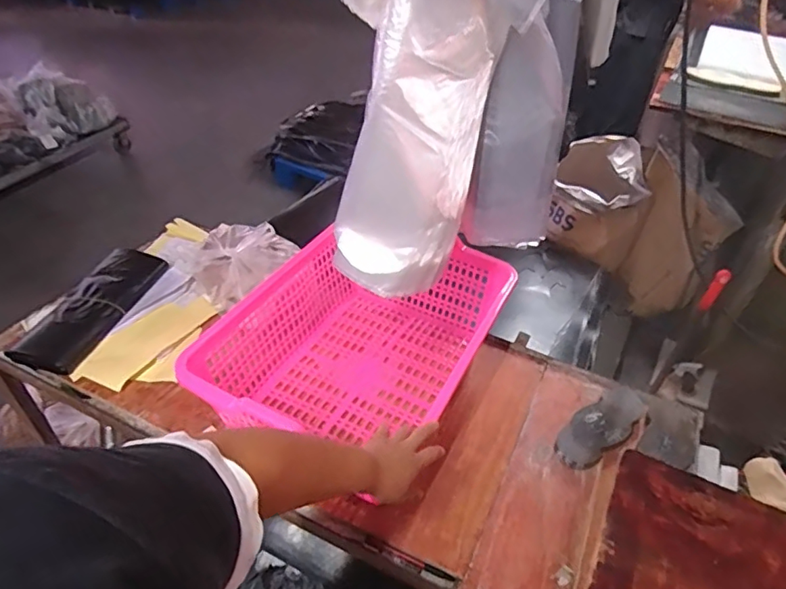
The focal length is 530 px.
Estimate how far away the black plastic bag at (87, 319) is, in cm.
101.8
